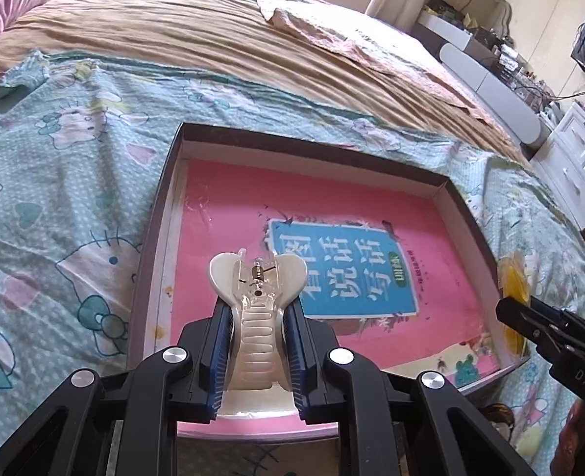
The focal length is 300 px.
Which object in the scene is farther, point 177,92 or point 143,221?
point 177,92

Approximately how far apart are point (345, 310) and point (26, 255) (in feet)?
0.757

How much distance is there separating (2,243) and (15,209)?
3.3 centimetres

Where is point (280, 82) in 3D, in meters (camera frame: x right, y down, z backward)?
(-0.013, -0.237, -0.420)

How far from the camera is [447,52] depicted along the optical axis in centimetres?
174.5

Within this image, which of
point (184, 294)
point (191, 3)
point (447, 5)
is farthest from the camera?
point (447, 5)

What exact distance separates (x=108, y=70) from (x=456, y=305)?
50.3cm

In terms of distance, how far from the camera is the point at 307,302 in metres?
0.202

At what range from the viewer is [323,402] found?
2.58 inches

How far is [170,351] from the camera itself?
7.5 cm

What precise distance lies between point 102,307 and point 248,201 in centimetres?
14.0

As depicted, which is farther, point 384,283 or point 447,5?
point 447,5

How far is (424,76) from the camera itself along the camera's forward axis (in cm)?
75.6

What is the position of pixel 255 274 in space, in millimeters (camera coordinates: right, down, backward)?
(-15, 14, -120)

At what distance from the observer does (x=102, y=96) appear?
0.879 ft

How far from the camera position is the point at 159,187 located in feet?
0.576

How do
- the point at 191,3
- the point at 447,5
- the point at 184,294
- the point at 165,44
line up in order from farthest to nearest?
1. the point at 447,5
2. the point at 191,3
3. the point at 165,44
4. the point at 184,294

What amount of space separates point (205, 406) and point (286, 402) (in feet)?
0.367

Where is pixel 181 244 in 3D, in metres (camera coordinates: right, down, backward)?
(-0.076, 0.005, -0.198)

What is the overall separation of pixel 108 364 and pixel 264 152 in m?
0.210

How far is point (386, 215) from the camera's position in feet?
0.964

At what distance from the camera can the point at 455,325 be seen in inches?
9.30

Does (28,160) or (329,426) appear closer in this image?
(329,426)
